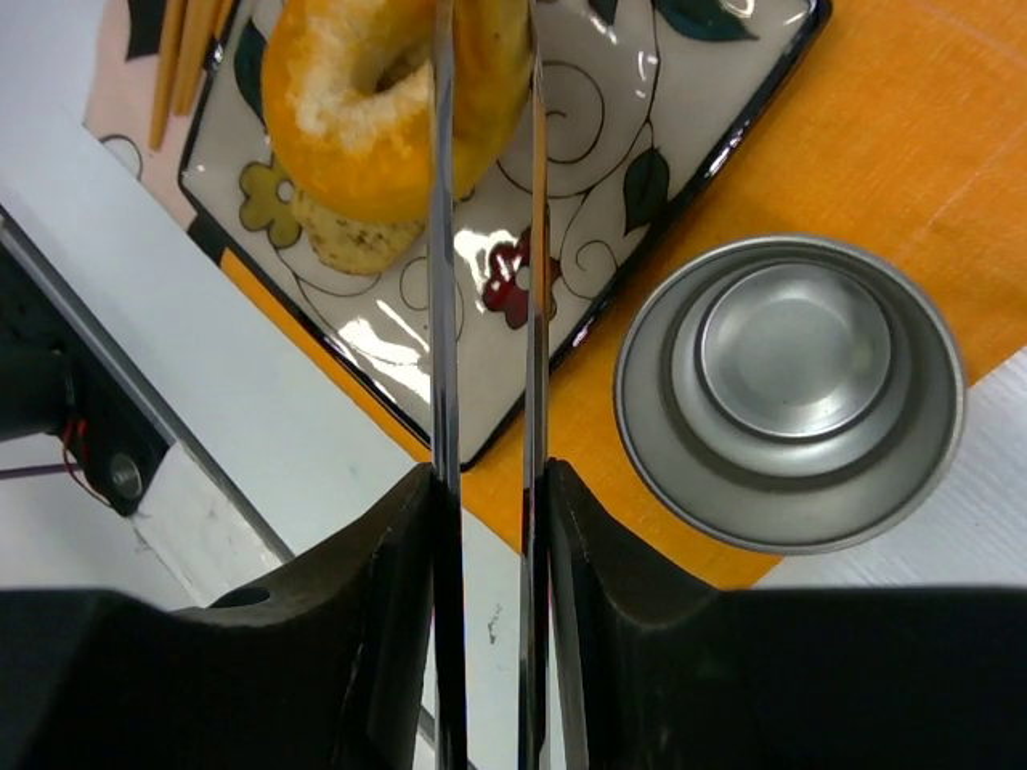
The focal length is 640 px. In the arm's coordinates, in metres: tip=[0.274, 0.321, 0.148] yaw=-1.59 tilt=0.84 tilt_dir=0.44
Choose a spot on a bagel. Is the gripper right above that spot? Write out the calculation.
Bagel: at (347, 121)
Where the gripper would land: (629, 403)
Offset right in the picture ≈ -0.064 m
Offset up in the picture ≈ 0.094 m
Picture right, in the arm's axes = (cos(yaw), sin(yaw)) = (cos(-1.59), sin(-1.59)) = (-0.019, -1.000)
Picture up, in the arm's axes = (-sin(yaw), cos(yaw)) = (1.000, -0.019)
Move = offset right · picture right + offset up · picture up = -0.064 · (-0.019, -1.000) + 0.094 · (1.000, -0.019) = (0.095, 0.062) m
Goal = tip + move = (0.274, 0.321) + (0.095, 0.062) = (0.369, 0.383) m
Length of the move = √(0.095² + 0.062²) = 0.113 m
Lined up (within 0.02 m)? 0.113 ≥ 0.02, so no
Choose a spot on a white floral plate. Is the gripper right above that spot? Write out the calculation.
White floral plate: at (658, 84)
Where the gripper would land: (629, 403)
Offset right in the picture ≈ 0.014 m
Offset up in the picture ≈ 0.110 m
Picture right, in the arm's axes = (cos(yaw), sin(yaw)) = (cos(-1.59), sin(-1.59)) = (-0.019, -1.000)
Picture up, in the arm's axes = (-sin(yaw), cos(yaw)) = (1.000, -0.019)
Move = offset right · picture right + offset up · picture up = 0.014 · (-0.019, -1.000) + 0.110 · (1.000, -0.019) = (0.110, -0.016) m
Goal = tip + move = (0.274, 0.321) + (0.110, -0.016) = (0.384, 0.305) m
Length of the move = √(0.110² + (-0.016)²) = 0.111 m
Lined up (within 0.02 m)? 0.111 ≥ 0.02, so no
